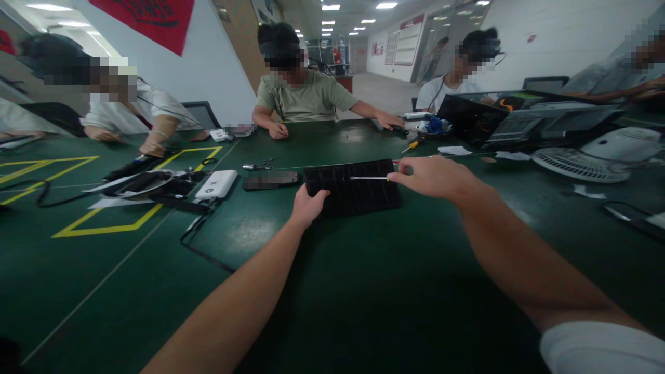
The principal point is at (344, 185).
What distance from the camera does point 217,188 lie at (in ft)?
1.568

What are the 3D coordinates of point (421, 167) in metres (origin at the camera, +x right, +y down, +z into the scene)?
(0.120, -0.038, 0.251)

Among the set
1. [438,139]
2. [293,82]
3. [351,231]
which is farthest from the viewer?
[293,82]

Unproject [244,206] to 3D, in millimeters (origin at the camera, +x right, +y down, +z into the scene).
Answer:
(-280, 77, 452)

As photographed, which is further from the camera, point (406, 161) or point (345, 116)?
point (345, 116)

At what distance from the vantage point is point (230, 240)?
1.180ft

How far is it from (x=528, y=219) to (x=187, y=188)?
98.7cm

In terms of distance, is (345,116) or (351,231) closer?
(351,231)

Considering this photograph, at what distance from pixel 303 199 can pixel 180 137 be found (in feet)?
3.695

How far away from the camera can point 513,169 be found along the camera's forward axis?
571 millimetres

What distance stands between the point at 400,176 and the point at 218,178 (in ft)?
1.790

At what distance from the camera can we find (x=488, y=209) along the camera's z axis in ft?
0.626

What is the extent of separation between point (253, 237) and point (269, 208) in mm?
109

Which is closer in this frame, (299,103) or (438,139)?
(438,139)

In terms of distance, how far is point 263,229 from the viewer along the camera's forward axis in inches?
15.08

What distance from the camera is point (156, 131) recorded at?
2.606 feet

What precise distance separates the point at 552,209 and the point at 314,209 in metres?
0.611

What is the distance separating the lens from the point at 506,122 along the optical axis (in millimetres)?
610

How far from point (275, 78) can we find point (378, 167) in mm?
1155

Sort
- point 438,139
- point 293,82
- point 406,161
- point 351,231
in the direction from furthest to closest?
point 293,82, point 438,139, point 351,231, point 406,161

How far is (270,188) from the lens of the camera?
0.508m

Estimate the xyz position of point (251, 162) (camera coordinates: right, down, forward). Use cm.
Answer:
(-36.7, -12.7, 64.2)

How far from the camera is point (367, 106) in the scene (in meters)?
0.923
